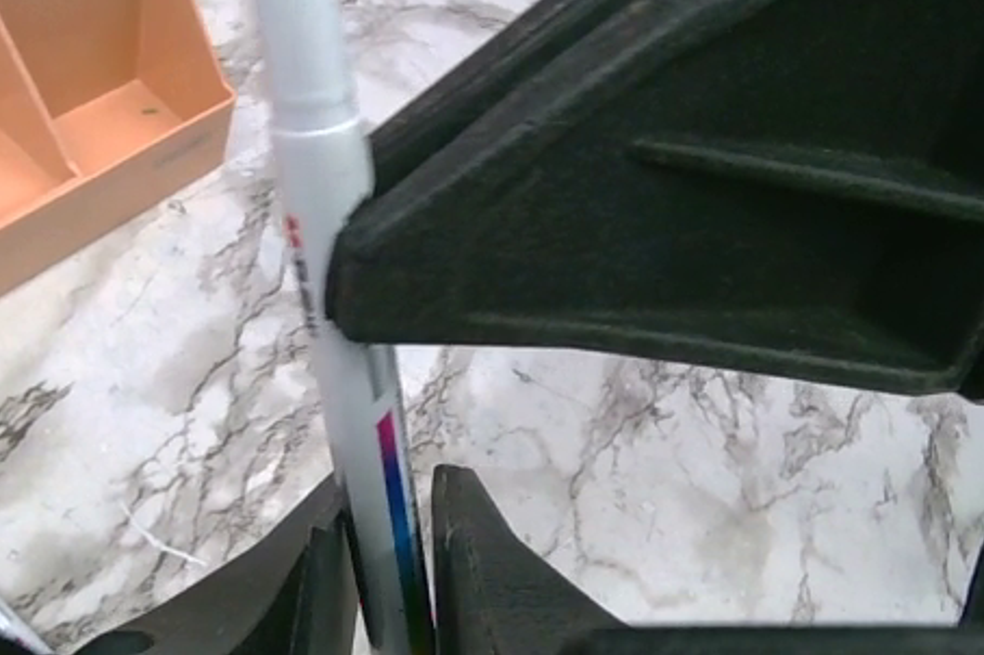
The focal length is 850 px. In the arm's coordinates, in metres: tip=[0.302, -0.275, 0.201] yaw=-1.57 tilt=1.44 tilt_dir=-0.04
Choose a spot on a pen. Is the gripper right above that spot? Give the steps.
Pen: at (315, 129)
Going straight down, the gripper lands at: (396, 485)
Error right in the picture ≈ -0.029 m
Error up in the picture ≈ 0.002 m
Picture right, in the arm's axes = (cos(yaw), sin(yaw)) = (cos(-1.57), sin(-1.57)) = (0.001, -1.000)
Picture up, in the arm's axes = (-sin(yaw), cos(yaw)) = (1.000, 0.001)
Move = error right · picture right + error up · picture up = -0.029 · (0.001, -1.000) + 0.002 · (1.000, 0.001) = (0.002, 0.029) m
Target = tip + move = (0.302, -0.275) + (0.002, 0.029) = (0.304, -0.246) m
Length of the move = √(0.002² + 0.029²) = 0.029 m
Lined up (within 0.02 m)? 0.029 ≥ 0.02, so no
